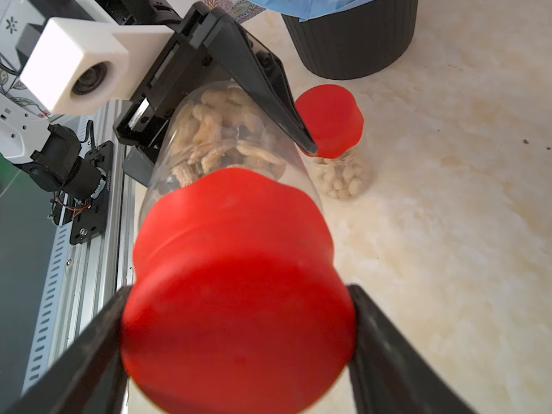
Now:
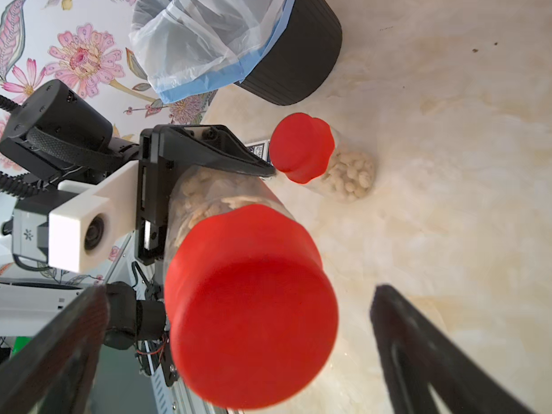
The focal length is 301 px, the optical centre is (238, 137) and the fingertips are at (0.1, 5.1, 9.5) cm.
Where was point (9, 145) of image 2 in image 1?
out of view
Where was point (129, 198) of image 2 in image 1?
[143, 65]
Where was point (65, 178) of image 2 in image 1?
out of view
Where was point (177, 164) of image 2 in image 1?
[214, 66]
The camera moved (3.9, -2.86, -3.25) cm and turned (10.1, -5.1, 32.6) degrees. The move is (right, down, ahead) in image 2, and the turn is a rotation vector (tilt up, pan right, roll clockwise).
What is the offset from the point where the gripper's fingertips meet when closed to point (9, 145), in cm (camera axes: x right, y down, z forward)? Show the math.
In image 1: out of view, so can't triangulate
Estimated depth ≈ 23.7 cm
Right of the camera = (x - centre x) × depth / focal length = (9 - 238) × 23.7 / 301 = -18.0 cm
Down from the camera = (y - centre y) × depth / focal length = (145 - 137) × 23.7 / 301 = 0.6 cm
Offset = (right, down, depth) - fingertips = (-18.0, 0.6, 23.7) - (0.1, 5.1, 9.5) = (-18.1, -4.5, 14.2) cm
If I closed now, would that point be between the fingertips? no
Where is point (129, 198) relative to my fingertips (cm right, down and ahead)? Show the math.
In image 1: (143, 65)
Lens distortion: small, but non-square pixels can throw off triangulation
Estimated depth ≈ 22.4 cm
Right of the camera ≈ -8.1 cm
Down from the camera ≈ 4.3 cm
Offset = (right, down, depth) - fingertips = (-8.1, 4.3, 22.4) - (0.1, 5.1, 9.5) = (-8.2, -0.8, 12.9) cm
If I closed now, would that point be between the fingertips? no
